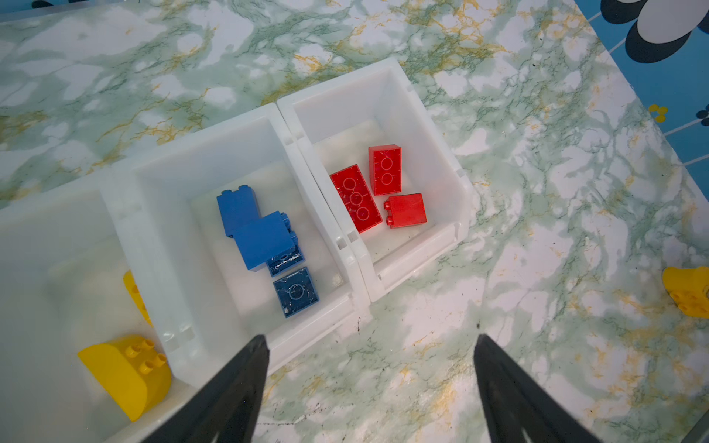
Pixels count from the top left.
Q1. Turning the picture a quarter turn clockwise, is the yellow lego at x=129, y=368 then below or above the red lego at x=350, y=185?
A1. Above.

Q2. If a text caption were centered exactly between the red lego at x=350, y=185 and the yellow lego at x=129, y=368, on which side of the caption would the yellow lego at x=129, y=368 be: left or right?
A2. Left.

